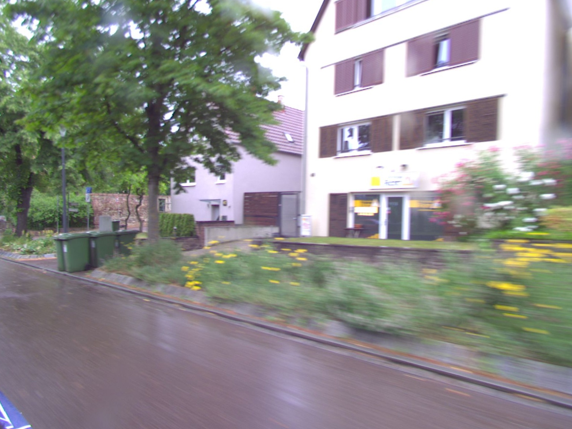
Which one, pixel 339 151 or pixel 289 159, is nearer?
pixel 339 151

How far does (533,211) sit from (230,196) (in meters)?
15.0

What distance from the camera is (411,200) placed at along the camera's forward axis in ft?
44.9

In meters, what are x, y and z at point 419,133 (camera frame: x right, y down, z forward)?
(4.84, -2.85, 13.26)

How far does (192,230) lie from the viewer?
744 inches

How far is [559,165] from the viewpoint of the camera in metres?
8.93

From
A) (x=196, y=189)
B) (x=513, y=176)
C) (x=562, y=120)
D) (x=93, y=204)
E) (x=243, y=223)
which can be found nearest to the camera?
(x=513, y=176)

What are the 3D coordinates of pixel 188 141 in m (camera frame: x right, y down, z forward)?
(-2.35, -1.71, 8.81)

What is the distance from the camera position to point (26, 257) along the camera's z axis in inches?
551

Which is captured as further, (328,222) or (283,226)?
(283,226)

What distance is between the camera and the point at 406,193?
13.8 metres

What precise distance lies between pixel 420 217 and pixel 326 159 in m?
4.79

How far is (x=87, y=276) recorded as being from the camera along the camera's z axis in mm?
9599

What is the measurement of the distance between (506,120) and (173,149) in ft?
33.3

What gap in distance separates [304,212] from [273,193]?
3.05 meters

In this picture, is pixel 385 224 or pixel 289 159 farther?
pixel 289 159

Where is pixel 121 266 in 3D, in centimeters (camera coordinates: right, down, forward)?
(-431, 132, 959)

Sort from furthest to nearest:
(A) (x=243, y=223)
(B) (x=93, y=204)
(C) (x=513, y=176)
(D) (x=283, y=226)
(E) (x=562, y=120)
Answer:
(B) (x=93, y=204) → (A) (x=243, y=223) → (D) (x=283, y=226) → (E) (x=562, y=120) → (C) (x=513, y=176)

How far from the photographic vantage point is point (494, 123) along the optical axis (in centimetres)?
1162

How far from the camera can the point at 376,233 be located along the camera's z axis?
14.7m

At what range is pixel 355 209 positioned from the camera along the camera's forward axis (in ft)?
51.1

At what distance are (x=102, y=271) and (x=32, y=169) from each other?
16.3 m

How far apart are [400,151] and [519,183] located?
570cm
